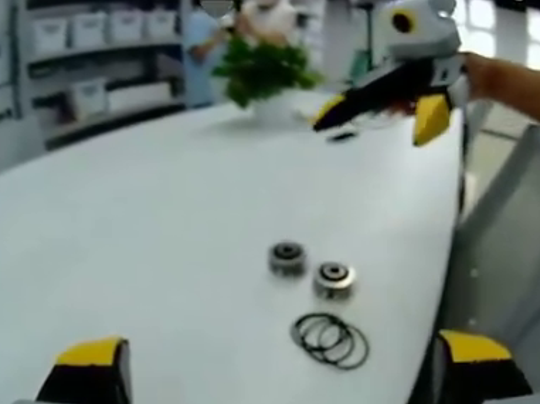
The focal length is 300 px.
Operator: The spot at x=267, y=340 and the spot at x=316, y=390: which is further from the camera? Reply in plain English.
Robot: I'd go with the spot at x=267, y=340.
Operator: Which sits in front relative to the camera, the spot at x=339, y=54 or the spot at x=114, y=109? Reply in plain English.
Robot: Going with the spot at x=114, y=109.
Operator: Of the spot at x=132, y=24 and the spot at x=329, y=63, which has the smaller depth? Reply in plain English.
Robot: Going with the spot at x=132, y=24.
